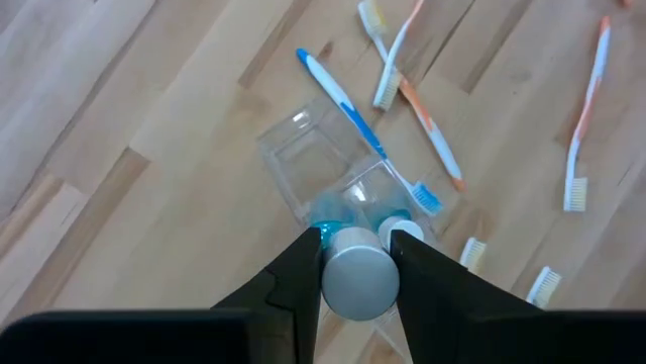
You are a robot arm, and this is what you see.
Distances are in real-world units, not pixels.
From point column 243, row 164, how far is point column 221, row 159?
Roughly 0.019 m.
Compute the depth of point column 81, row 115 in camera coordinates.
Roughly 0.268 m.
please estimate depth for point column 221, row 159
Roughly 0.277 m.
